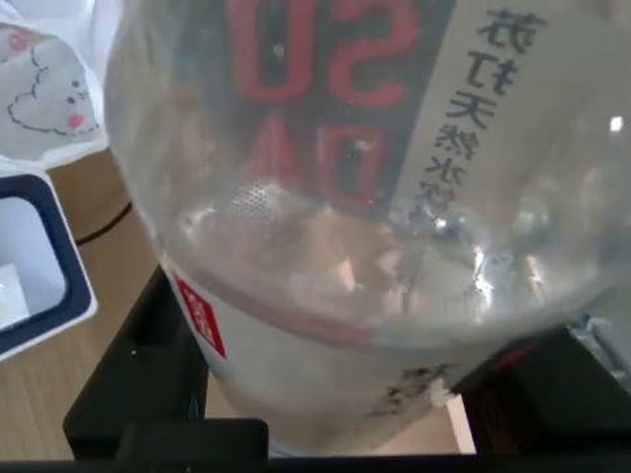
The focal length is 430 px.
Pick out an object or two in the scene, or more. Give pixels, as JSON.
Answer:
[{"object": "clear bottle", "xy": [389, 197]}]

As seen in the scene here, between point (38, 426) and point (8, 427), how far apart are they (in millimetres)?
21

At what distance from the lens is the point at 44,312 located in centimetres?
22.1

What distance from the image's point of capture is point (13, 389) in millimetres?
258

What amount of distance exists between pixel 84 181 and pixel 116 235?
0.178 feet

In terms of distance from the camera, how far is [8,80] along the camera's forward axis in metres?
0.27

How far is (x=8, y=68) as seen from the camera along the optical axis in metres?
0.27

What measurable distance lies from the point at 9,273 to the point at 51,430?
0.13 m

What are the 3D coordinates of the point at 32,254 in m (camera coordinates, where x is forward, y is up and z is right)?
(0.228, -0.010, -0.158)

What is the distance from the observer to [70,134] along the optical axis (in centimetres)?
27.0

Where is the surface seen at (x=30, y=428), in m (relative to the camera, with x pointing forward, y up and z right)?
(0.262, -0.124, -0.183)

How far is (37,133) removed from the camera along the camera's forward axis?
10.42 inches

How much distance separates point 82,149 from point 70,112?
0.05m

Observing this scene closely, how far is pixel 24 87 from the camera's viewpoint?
0.28 metres

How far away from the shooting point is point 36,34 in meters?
0.28
